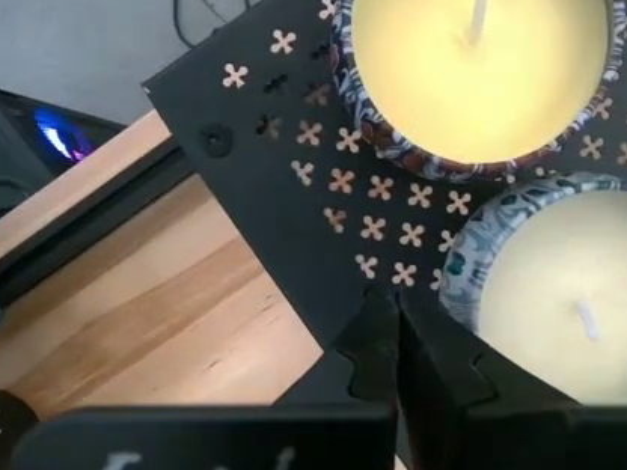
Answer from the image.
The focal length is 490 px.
Question: what's the real distance pixel <585, 265> to the candles at pixel <481, 80>
In millimeters, please. Tell me briefly.
Answer: 47 millimeters or so.

Question: What is the depth value of pixel <116, 79>? In millimeters, please. Tell me briefly.
Answer: Somewhere near 1107 millimeters.

Question: Where along the depth axis is the candles at pixel <481, 80>, counting from the camera? In millimeters, please. Answer in a sentence.
Answer: I'd say 99 millimeters.

